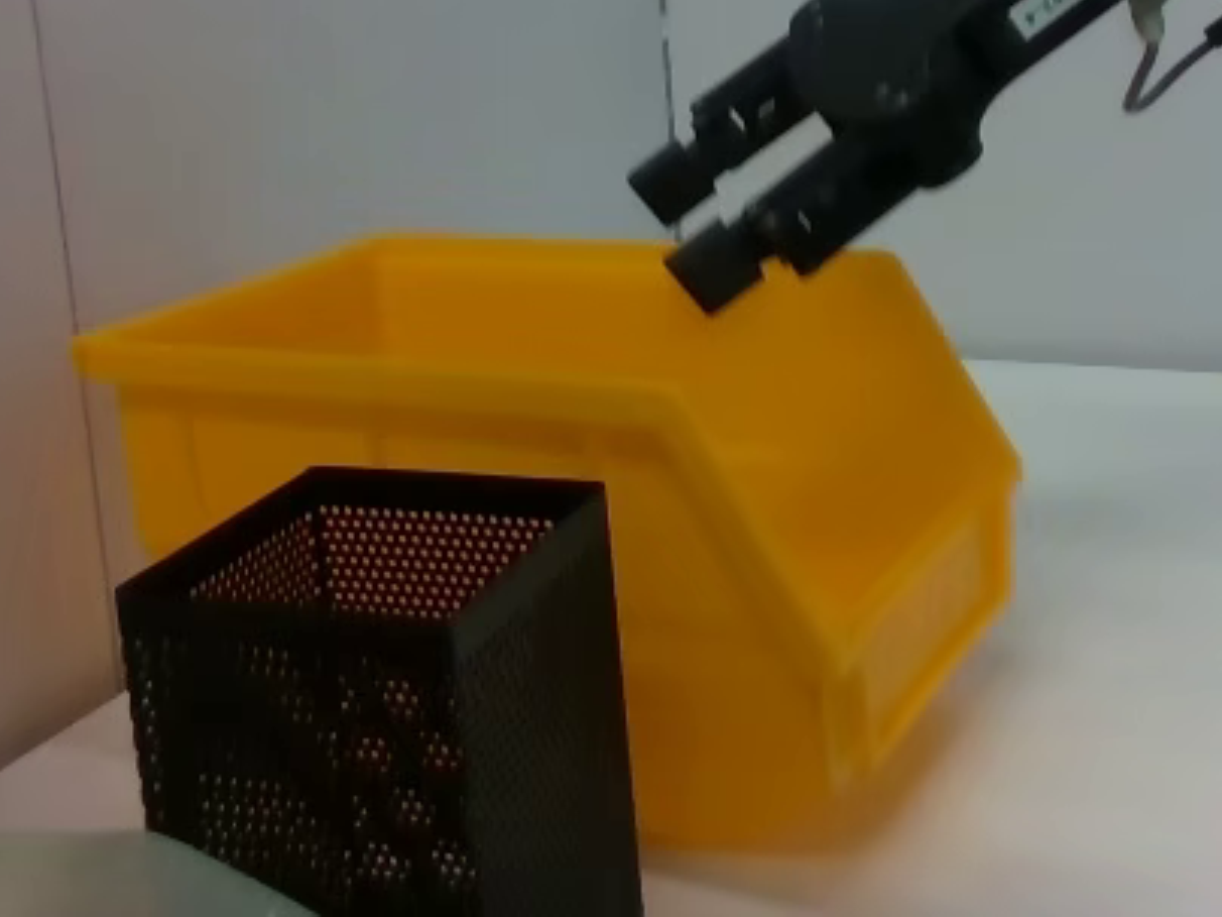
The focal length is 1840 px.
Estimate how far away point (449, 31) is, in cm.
73.2
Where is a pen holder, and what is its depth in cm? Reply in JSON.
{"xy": [376, 667], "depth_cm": 32.2}
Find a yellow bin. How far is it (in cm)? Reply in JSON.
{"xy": [800, 455], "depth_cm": 53.8}
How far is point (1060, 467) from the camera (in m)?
0.699
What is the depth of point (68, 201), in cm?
55.3
